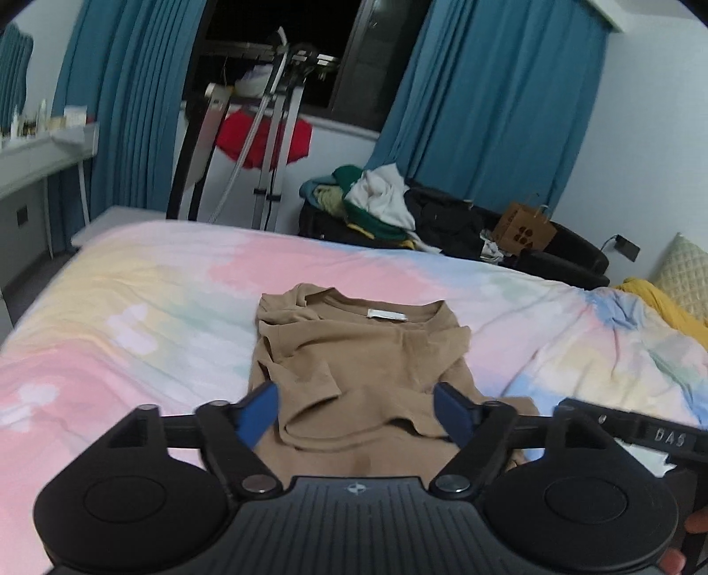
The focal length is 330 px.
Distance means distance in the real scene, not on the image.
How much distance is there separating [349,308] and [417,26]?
1.817 meters

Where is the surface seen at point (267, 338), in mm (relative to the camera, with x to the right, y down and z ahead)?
(-99, 36, 358)

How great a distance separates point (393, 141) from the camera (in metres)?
1.542

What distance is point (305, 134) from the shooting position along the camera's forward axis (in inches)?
48.32

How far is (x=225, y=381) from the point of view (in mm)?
317

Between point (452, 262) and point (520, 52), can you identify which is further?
point (520, 52)

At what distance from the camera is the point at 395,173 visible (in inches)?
55.21

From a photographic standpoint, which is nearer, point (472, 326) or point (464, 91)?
point (472, 326)

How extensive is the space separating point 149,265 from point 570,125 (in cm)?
236.1

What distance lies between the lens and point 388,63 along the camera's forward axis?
4.812 feet

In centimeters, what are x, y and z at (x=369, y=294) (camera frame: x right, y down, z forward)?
(2.2, -1.8, 54.6)

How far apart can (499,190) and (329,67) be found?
1249 mm

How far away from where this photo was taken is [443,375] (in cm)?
40.7

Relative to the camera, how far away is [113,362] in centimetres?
27.7

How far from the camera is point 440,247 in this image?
1313 mm

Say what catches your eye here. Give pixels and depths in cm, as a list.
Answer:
- tan shirt (354, 354): 37.6 cm
- pastel bed (132, 310): 34.5 cm

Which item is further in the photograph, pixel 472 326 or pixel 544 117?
pixel 544 117

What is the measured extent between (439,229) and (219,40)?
1698mm
